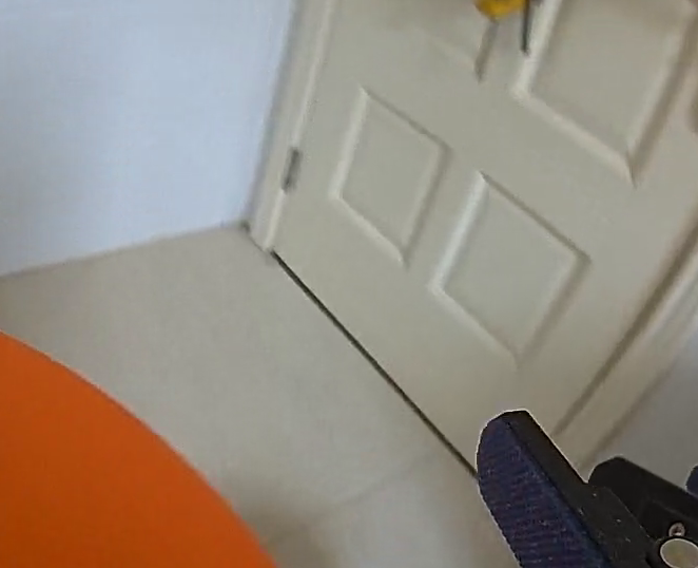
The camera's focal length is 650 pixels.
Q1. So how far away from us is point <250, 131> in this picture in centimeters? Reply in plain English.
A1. Close to 132 cm.

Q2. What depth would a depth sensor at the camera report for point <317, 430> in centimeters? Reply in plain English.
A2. Estimated at 120 cm.

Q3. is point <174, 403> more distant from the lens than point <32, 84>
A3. Yep.

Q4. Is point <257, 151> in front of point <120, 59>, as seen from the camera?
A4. Nope.

